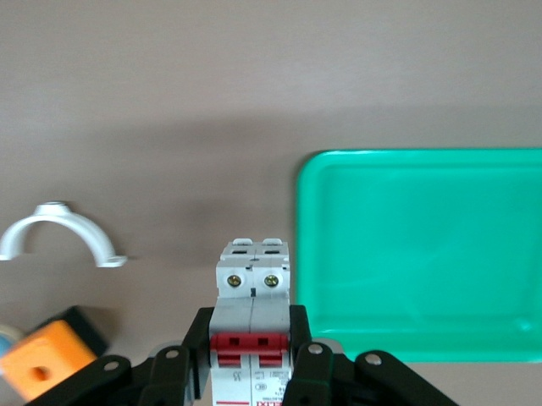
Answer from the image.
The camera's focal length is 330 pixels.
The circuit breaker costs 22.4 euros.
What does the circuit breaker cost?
22.4 euros
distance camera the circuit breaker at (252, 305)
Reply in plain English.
From the lens, the circuit breaker at (252, 305) is about 15.1 cm away.
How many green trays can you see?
There is one green tray.
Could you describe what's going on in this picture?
A black gripper is at the bottom of the view, with a white circuit breaker between its fingers, over a plain grey surface. A shiny green tray lies on the right, and a white arched piece sits on the left. Below the arch are an orange and black object and part of something else at the edge.
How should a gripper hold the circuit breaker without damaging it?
Grip it firmly but gently by the flat sides of its housing, keeping pressure off the switch lever.
